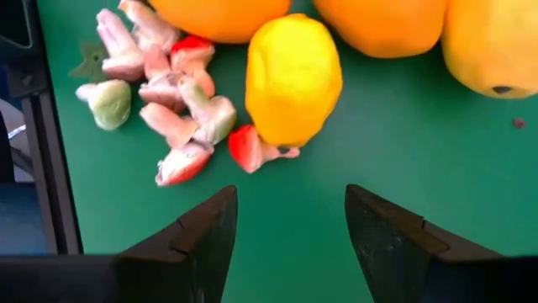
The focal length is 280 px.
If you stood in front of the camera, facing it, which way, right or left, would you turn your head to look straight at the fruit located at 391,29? Left
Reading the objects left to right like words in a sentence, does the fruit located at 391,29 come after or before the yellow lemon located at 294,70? After
